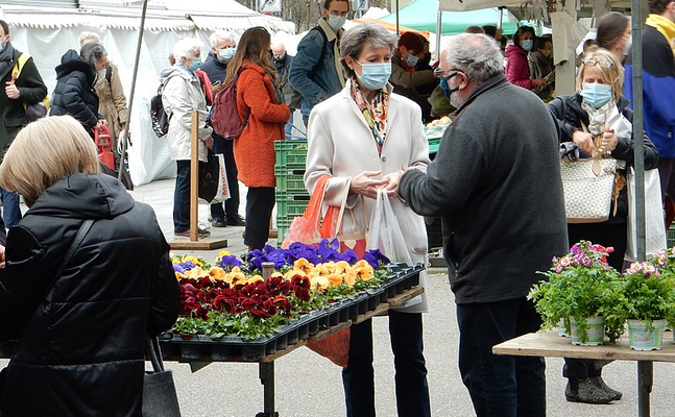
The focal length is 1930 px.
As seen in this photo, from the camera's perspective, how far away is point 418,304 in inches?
334

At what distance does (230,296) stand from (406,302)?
1.72 meters

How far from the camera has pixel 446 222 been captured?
25.5 ft

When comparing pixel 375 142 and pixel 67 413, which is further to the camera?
pixel 375 142

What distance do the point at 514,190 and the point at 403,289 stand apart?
798 millimetres

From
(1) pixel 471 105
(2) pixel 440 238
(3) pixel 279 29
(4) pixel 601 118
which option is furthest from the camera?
(3) pixel 279 29

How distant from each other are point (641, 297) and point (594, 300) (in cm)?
17

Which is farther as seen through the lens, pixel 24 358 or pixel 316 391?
pixel 316 391

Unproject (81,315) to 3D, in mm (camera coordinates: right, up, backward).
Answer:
(-771, -322, -5817)

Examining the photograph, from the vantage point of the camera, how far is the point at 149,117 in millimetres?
30062

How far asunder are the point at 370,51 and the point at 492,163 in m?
1.37

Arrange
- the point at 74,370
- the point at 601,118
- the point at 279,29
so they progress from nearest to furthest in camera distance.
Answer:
the point at 74,370 < the point at 601,118 < the point at 279,29

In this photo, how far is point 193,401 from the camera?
1065 cm

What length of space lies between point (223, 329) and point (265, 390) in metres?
1.82

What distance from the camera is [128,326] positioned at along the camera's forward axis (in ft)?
19.5

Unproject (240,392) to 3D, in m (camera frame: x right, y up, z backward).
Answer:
(-0.55, -1.04, -10.93)

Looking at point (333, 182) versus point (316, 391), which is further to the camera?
point (316, 391)

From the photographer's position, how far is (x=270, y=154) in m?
16.3

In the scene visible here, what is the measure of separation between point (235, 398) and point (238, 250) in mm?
7933

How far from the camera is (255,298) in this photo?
660 cm

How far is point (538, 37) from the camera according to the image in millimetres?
25426

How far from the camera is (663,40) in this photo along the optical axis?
11622mm

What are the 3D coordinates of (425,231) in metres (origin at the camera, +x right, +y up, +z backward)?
(0.41, -0.11, -8.94)
